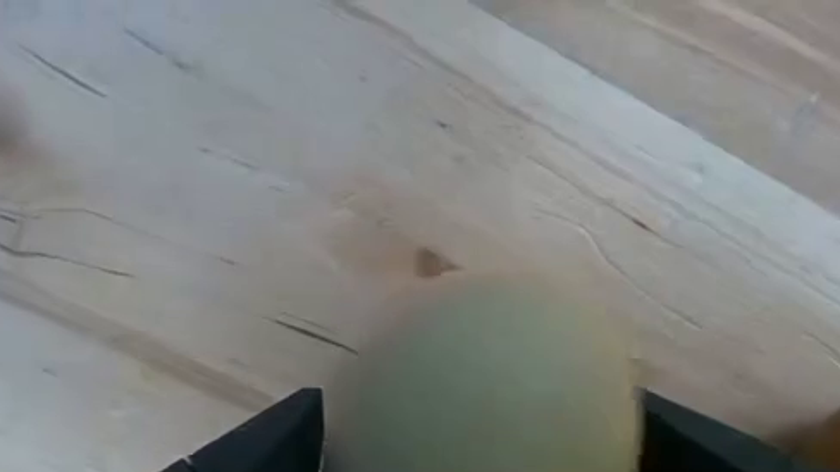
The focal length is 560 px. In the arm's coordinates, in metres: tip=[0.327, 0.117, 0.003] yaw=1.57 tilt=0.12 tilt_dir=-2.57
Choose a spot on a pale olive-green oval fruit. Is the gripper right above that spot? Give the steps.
Pale olive-green oval fruit: pixel (481, 450)
Spot straight below the gripper: (478, 404)
Offset right in the image ≈ -0.001 m
Offset up in the image ≈ 0.005 m, ignoring height (the point only appears below the landing spot because of the viewpoint)
Image right, in the arm's axes = (cos(yaw), sin(yaw)) = (cos(1.57), sin(1.57)) = (0.001, 1.000)
Image up, in the arm's axes = (-sin(yaw), cos(yaw)) = (-1.000, 0.001)
Move = offset right * image right + offset up * image up = -0.001 * (0.001, 1.000) + 0.005 * (-1.000, 0.001) = (-0.005, -0.001) m
Goal = tip + move = (0.327, 0.117) + (-0.005, -0.001) = (0.322, 0.116) m
Distance to move = sqrt((-0.005)^2 + (-0.001)^2) = 0.005 m
Lined up (within 0.02 m)? 0.005 < 0.02, so yes
